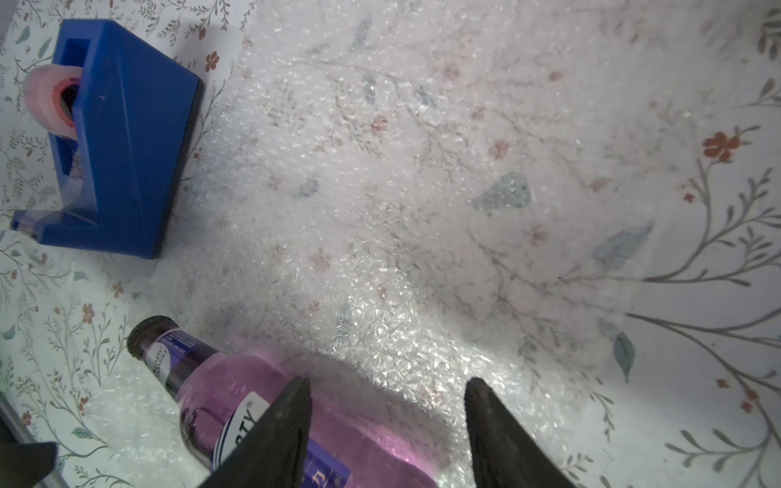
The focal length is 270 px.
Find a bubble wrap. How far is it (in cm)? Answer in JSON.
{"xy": [380, 190], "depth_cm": 17.9}
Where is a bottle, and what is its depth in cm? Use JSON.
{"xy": [228, 388], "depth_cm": 14.4}
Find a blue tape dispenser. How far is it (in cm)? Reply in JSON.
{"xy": [118, 139], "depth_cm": 19.4}
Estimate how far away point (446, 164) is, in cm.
16.7
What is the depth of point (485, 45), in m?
0.17
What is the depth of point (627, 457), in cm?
12.9
